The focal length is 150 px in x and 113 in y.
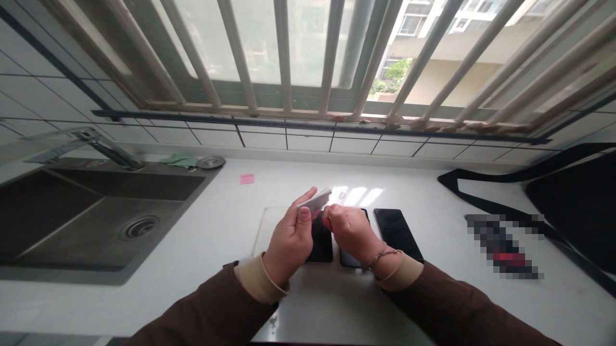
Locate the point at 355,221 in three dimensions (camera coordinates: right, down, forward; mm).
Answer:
(70, 103, 251)

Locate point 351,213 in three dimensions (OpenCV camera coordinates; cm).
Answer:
(6.6, 9.0, 25.9)

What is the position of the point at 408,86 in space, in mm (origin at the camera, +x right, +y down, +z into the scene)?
(236, -287, 378)

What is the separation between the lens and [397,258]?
0.765ft

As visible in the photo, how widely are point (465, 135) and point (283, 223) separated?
24.78 inches

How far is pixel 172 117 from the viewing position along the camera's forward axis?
45.9 centimetres

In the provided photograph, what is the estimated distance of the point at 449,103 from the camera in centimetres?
72.3

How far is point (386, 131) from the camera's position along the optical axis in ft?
1.555

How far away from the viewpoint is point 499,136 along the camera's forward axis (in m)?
0.475

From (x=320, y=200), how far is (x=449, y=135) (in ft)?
1.661

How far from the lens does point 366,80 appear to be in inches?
14.76

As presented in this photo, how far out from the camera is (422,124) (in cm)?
44.3

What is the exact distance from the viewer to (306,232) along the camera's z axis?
0.776ft

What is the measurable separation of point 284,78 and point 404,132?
1.291 ft

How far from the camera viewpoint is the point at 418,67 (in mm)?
350
